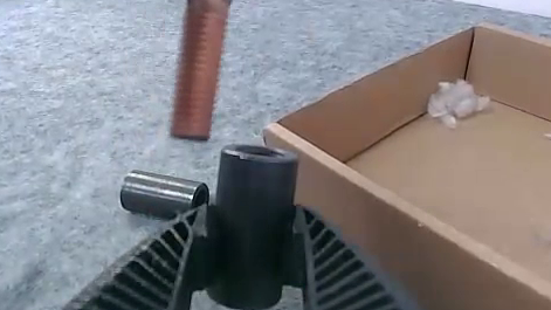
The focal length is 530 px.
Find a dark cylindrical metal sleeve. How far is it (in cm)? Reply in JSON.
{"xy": [163, 197], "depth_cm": 20.7}
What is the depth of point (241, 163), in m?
0.118
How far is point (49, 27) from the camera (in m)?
0.383
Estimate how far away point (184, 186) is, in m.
0.207
